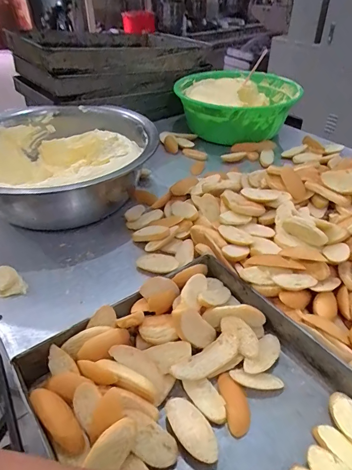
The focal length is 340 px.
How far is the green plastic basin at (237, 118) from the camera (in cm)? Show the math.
Edges: (173, 91), (303, 91)
Physical size ~ 45.7 cm
Size in the image = 303 - 173 = 130 px
Distance from the camera = focal length * physical size / size in the image = 340 * 45.7 / 130 = 119.5 cm
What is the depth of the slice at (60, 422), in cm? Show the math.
Edges: (37, 388), (79, 455)
Physical size ~ 9.9 cm
Size in the image = sqrt((79 - 37)**2 + (455 - 388)**2) = 79 px
Distance from the camera = focal length * physical size / size in the image = 340 * 9.9 / 79 = 42.6 cm
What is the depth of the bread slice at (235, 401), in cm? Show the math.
Edges: (227, 372), (243, 436)
Physical size ~ 9.1 cm
Size in the image = sqrt((243 - 227)**2 + (436 - 372)**2) = 66 px
Distance from the camera = focal length * physical size / size in the image = 340 * 9.1 / 66 = 46.9 cm
